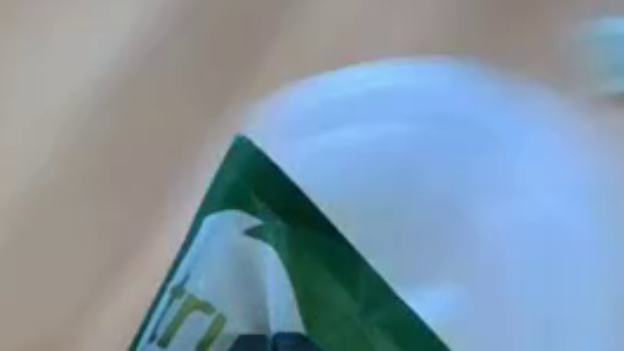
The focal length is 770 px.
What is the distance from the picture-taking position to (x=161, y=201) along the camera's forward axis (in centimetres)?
27.1

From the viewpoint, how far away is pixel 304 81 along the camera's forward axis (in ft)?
0.994

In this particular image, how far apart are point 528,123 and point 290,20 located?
101mm

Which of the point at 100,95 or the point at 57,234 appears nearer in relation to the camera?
the point at 57,234

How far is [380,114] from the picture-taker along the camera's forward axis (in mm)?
303

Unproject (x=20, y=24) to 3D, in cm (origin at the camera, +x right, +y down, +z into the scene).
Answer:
(-11.3, -5.9, 28.6)

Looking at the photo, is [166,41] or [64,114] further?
[166,41]

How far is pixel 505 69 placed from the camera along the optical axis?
32.4 centimetres

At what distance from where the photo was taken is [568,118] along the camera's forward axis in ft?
1.055

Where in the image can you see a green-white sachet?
(290, 300)

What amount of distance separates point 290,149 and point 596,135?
0.122 meters

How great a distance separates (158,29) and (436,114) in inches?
4.43

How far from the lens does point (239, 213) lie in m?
0.107

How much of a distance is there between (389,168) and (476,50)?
0.066 metres

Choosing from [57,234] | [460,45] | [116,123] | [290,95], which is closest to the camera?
[57,234]

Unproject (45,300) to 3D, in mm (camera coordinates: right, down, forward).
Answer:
(-91, 42, 247)

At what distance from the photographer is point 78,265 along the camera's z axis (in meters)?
0.255

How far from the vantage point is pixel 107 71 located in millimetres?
286
